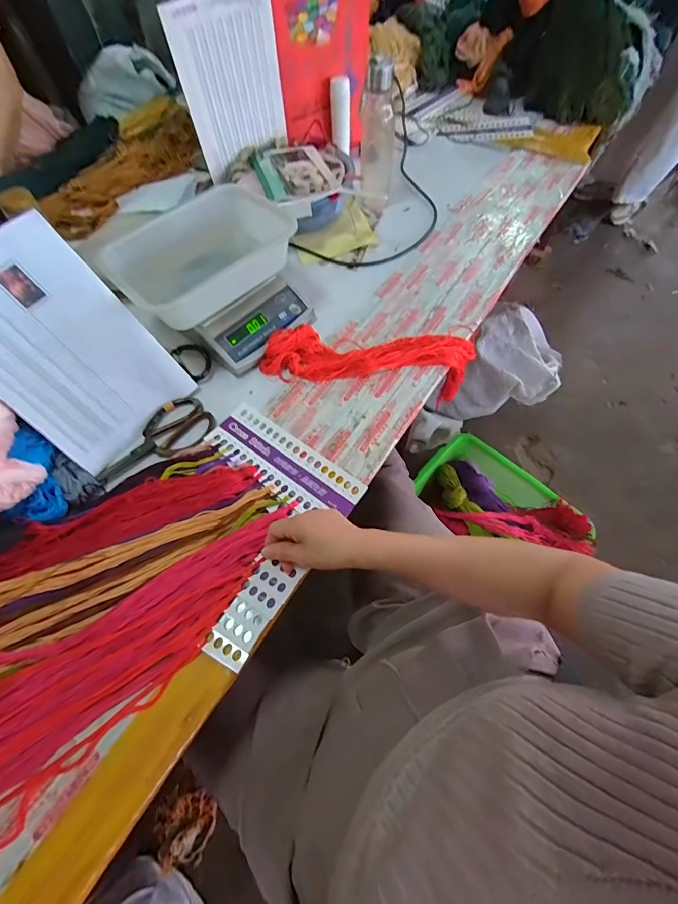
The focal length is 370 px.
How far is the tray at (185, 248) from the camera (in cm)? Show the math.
Opposite edges: (127, 297), (286, 208)
True span ~ 30.6 cm
Apparent span = sqrt((286 - 127)**2 + (297 - 208)**2) = 182 px
Depth = focal length * true span / apparent span = 370 * 30.6 / 182 = 62.2 cm
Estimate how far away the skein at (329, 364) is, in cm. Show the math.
Opposite edges: (266, 344), (465, 371)
True span ~ 35.8 cm
Apparent span = sqrt((465 - 266)**2 + (371 - 344)**2) = 201 px
Depth = focal length * true span / apparent span = 370 * 35.8 / 201 = 65.9 cm
